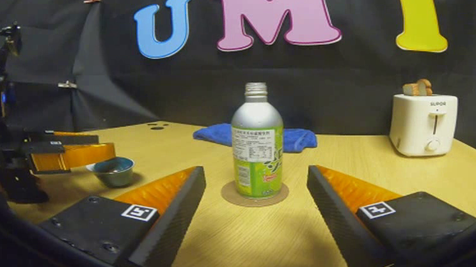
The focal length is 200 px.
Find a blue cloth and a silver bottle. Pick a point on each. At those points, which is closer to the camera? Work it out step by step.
Blue cloth: at (299, 137), depth ≈ 45.5 cm
Silver bottle: at (256, 123), depth ≈ 21.3 cm
Compare the depths: 21.3 < 45.5
Closer: silver bottle
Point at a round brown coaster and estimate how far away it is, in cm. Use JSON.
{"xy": [231, 195], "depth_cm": 23.8}
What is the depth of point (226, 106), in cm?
62.1
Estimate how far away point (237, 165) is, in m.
0.225
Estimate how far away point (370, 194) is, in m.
0.087
